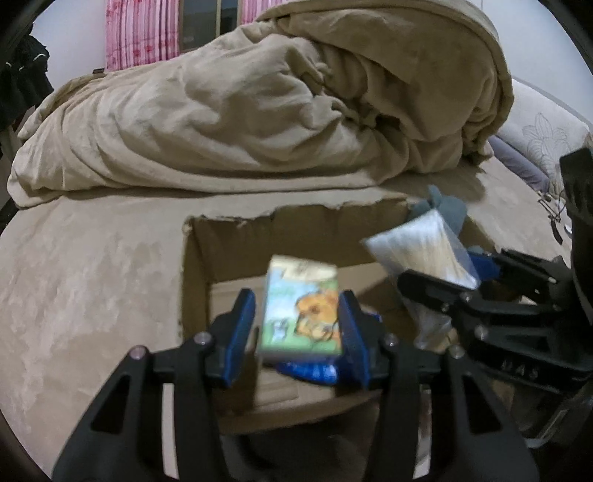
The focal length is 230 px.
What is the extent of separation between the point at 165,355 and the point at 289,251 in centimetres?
12.1

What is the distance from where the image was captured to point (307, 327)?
11.5 centimetres

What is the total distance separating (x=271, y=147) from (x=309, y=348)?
0.750 ft

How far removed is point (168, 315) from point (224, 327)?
0.340 feet

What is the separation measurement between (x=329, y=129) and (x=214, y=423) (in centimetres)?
30.5

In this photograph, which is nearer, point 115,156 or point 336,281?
point 336,281

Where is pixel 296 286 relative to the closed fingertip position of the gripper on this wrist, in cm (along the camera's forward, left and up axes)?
(0.3, -0.2, 0.7)

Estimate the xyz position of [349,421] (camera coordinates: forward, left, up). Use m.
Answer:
(0.112, -0.036, -0.120)

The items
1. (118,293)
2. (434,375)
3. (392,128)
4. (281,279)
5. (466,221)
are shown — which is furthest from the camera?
(392,128)

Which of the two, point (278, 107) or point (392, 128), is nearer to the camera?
point (278, 107)

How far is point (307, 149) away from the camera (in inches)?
10.65

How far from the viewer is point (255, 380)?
127mm

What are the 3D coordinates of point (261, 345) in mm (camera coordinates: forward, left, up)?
(110, 17, -55)

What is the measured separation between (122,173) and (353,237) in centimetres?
31.7

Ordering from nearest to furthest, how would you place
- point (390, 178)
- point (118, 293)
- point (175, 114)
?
point (118, 293), point (175, 114), point (390, 178)

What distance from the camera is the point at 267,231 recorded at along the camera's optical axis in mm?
159

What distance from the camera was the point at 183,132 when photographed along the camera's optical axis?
0.232 metres

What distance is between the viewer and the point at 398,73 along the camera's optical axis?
211mm

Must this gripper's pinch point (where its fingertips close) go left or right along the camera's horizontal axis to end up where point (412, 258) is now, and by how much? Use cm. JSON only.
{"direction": "right", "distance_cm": 7.4}

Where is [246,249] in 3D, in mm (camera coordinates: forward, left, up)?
(163, 35, -7)

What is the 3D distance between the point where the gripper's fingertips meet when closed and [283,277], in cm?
1.5

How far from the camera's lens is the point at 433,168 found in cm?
37.8

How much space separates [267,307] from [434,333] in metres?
0.111

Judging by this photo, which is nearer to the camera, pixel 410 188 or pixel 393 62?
pixel 393 62

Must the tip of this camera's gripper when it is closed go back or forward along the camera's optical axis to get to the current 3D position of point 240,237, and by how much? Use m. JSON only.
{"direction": "forward", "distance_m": 0.025}

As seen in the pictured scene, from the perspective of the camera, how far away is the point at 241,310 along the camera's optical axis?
9.7 centimetres

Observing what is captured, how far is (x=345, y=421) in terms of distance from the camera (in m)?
0.112
